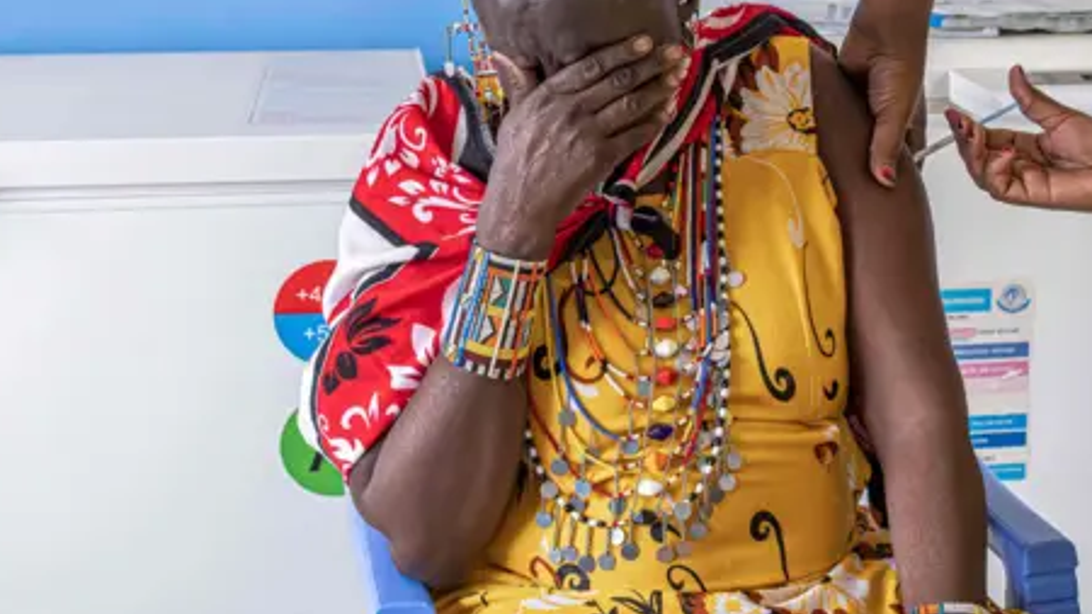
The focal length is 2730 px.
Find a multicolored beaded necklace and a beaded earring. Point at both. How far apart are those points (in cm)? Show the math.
Multicolored beaded necklace: at (653, 394), depth ≈ 208.0 cm
Beaded earring: at (479, 64), depth ≈ 208.3 cm
Difference in the image plane ≈ 28.5 cm
Depth difference = 208.3 − 208.0 = 0.3 cm
Total distance = √(difference in the image plane² + depth difference²) = √(28.5² + 0.3²) = 28.5 cm
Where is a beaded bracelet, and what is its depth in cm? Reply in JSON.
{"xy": [493, 316], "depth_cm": 197.8}
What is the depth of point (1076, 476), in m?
2.748
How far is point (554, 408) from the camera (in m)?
2.081
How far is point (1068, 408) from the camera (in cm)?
272.5
